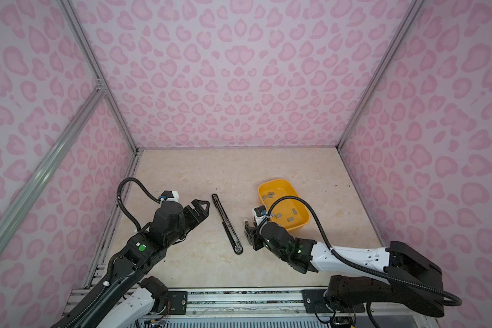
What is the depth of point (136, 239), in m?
0.520
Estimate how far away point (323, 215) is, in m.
0.970
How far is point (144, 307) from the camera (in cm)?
60.5
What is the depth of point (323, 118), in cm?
112.9
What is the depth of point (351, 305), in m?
0.622
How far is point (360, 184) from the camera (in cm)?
111.2
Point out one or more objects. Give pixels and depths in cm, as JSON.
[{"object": "black stapler", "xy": [236, 246], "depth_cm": 85.3}, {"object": "aluminium mounting rail", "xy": [284, 307], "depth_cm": 73.7}]
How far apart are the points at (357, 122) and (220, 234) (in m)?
0.887
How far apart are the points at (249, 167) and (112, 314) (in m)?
0.820
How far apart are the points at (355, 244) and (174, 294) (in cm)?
73.6
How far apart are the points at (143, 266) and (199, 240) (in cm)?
42.4
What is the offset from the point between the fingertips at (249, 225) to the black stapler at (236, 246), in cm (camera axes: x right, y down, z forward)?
-4.9, 8.9, 2.1
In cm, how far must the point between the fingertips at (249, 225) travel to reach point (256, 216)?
11.6
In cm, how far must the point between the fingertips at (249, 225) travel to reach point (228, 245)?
13.3
